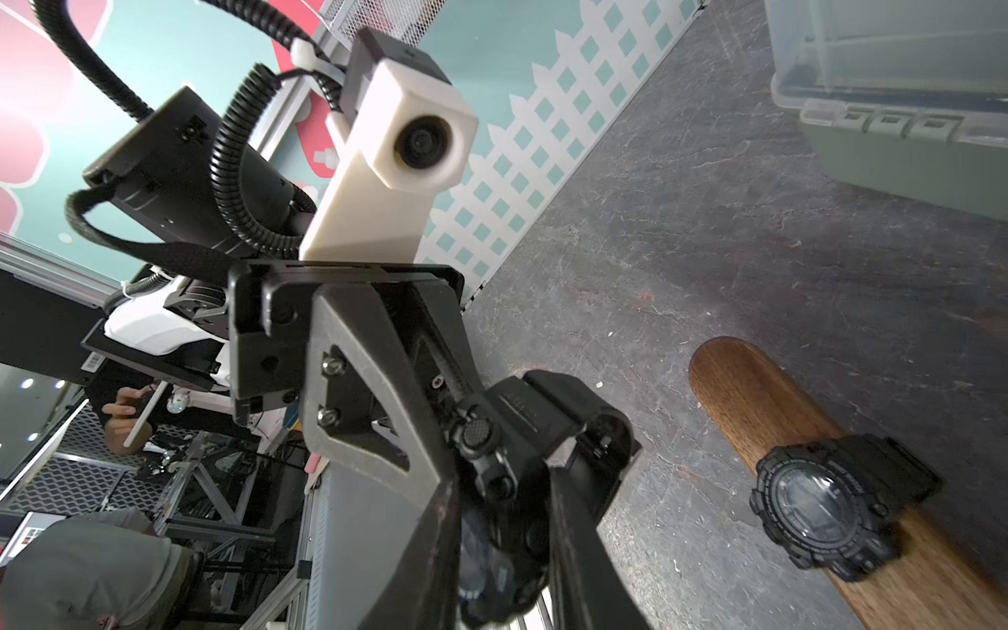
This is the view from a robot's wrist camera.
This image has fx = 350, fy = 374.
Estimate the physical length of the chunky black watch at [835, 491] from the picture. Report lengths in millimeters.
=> 73
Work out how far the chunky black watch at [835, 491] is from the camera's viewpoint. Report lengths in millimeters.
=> 169
